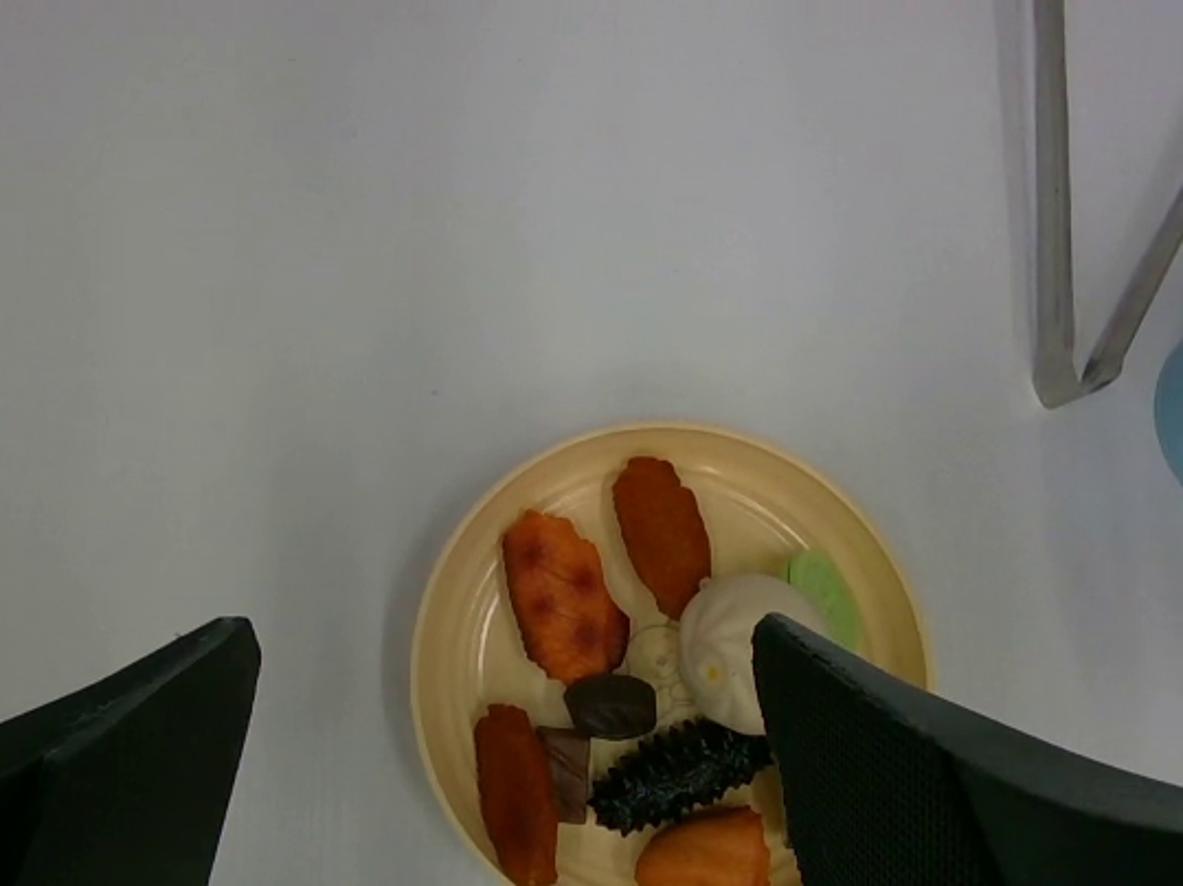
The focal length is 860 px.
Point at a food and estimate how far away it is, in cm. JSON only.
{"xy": [576, 630], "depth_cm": 33.0}
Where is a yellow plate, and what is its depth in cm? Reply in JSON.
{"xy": [767, 505], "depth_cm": 35.3}
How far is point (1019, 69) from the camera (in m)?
0.407
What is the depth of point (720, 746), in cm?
32.2
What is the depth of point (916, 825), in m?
0.087
